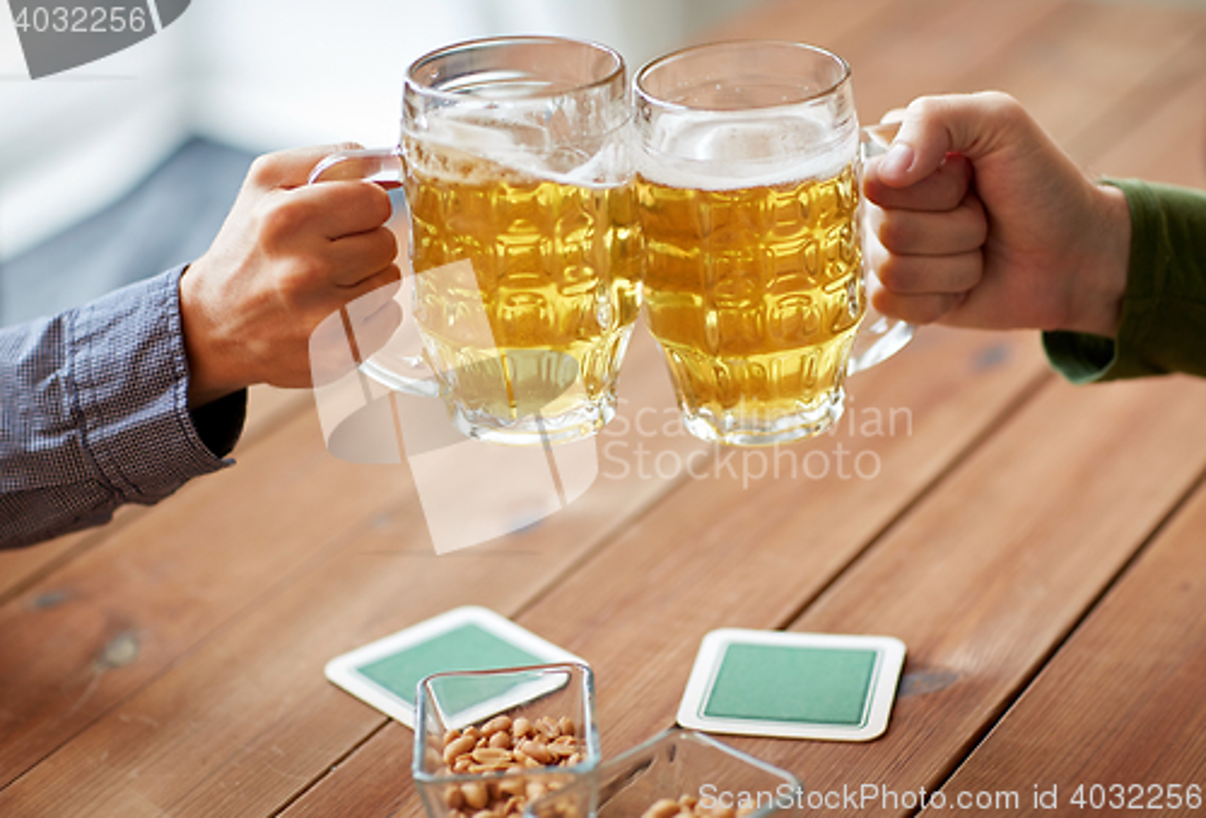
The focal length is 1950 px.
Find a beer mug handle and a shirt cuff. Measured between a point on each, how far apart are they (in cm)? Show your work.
Beer mug handle: pixel (876, 322), depth ≈ 83.7 cm
Shirt cuff: pixel (138, 392), depth ≈ 81.6 cm
Offset across the image ≈ 31.4 cm
Depth offset = 83.7 - 81.6 = 2.1 cm
Distance = √(offset across the image² + depth offset²) = √(31.4² + 2.1²) = 31.5 cm
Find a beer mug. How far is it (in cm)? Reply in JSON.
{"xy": [514, 235], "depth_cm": 67.7}
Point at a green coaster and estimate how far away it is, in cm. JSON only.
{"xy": [445, 655], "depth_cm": 85.5}
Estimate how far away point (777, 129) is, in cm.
68.1
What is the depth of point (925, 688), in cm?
80.9
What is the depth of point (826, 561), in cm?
89.7
